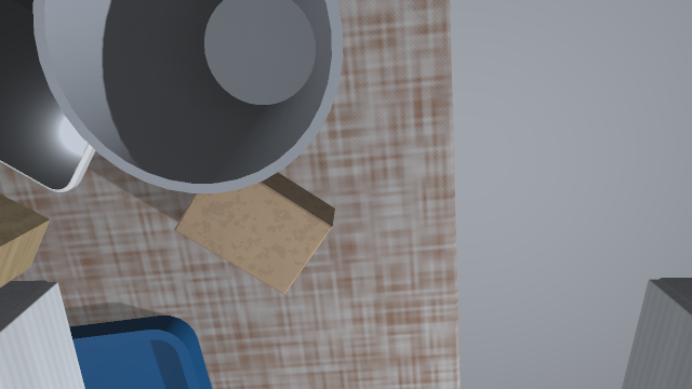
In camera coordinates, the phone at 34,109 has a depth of 21.7 centimeters.
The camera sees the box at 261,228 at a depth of 21.2 centimeters.
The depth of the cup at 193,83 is 19.4 centimeters.
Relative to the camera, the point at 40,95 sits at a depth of 21.5 centimeters.
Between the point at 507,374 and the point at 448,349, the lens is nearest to the point at 448,349.
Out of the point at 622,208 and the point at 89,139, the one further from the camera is the point at 622,208.
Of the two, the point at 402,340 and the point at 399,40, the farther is the point at 402,340.
